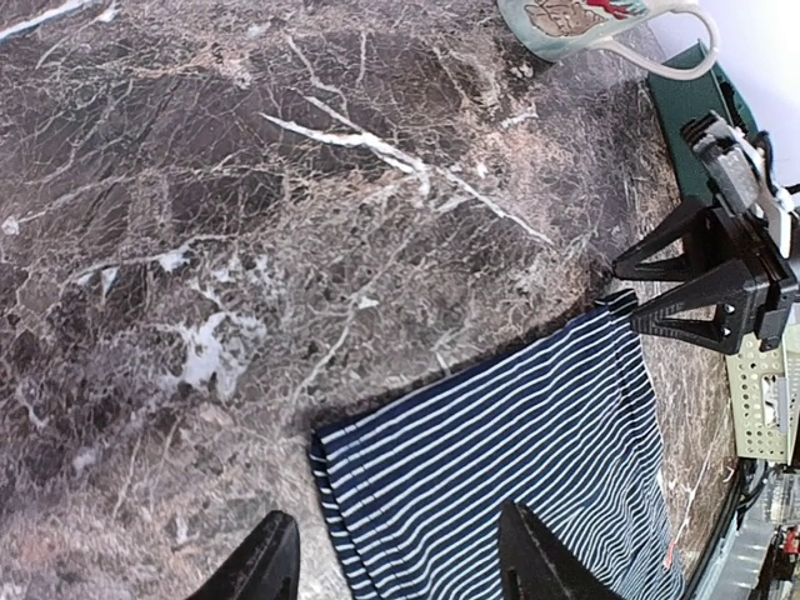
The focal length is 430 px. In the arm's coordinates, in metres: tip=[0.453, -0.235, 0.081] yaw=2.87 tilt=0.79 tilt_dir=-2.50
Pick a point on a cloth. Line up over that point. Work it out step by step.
Cloth: pixel (548, 428)
Where the gripper would land: (306, 477)
Offset right in the picture ≈ 0.129 m
Offset up in the picture ≈ 0.008 m
Picture right, in the arm's axes = (cos(yaw), sin(yaw)) = (cos(2.87), sin(2.87)) = (-0.963, 0.268)
Picture up, in the arm's axes = (-sin(yaw), cos(yaw)) = (-0.268, -0.963)
Move = offset right * picture right + offset up * picture up = 0.129 * (-0.963, 0.268) + 0.008 * (-0.268, -0.963) = (-0.126, 0.027) m
Target = tip + move = (0.453, -0.235) + (-0.126, 0.027) = (0.327, -0.208) m
Distance to move = sqrt((-0.126)^2 + 0.027^2) = 0.129 m
Lined up before moving (within 0.02 m)? 0.129 >= 0.02, so no
